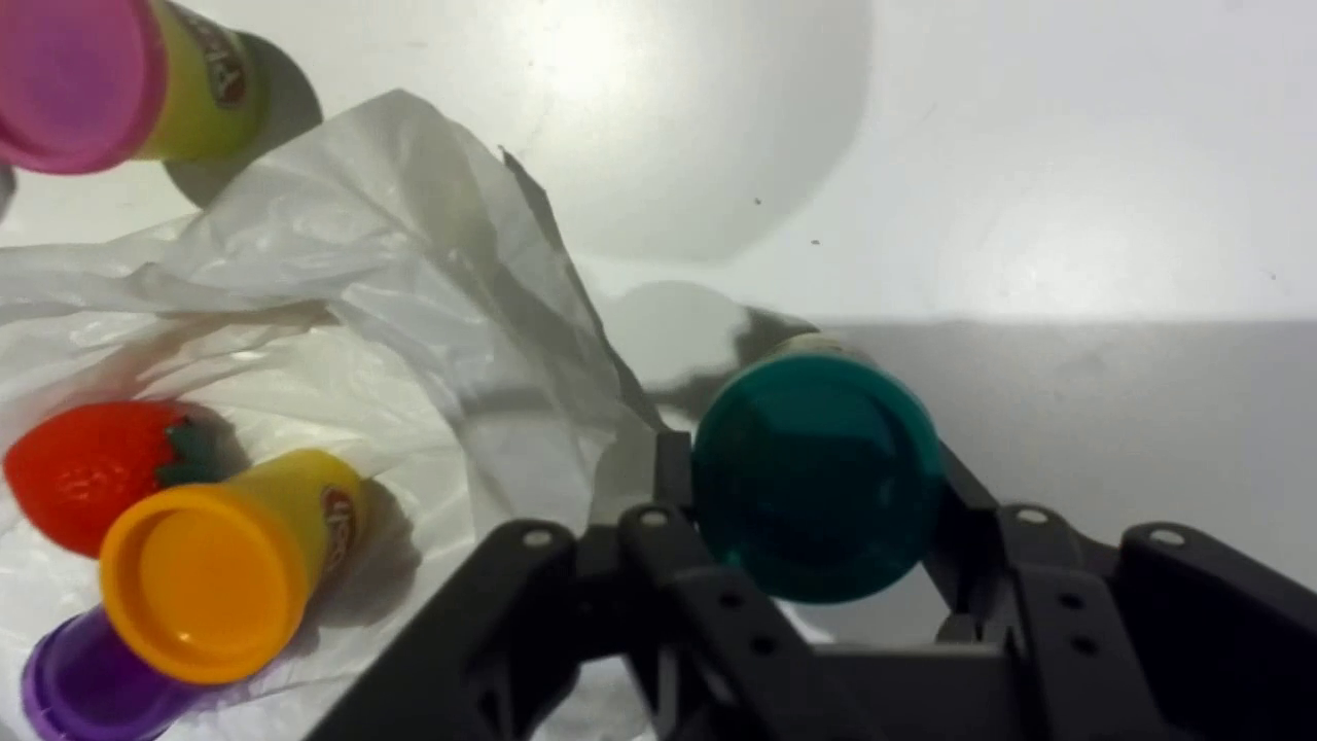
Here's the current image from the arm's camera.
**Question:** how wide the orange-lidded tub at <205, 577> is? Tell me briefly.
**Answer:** roughly 4.6 cm

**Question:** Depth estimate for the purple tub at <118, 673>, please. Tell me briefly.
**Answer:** Maybe 21.9 cm.

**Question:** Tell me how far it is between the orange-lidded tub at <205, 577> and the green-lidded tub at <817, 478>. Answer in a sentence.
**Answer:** It's about 15.8 cm.

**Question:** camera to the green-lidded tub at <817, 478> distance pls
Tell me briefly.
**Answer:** Somewhere near 15.2 cm.

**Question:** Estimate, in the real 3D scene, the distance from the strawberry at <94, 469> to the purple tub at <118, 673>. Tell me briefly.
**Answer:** Roughly 6.2 cm in a straight line.

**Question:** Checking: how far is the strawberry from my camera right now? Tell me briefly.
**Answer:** Around 20.6 cm.

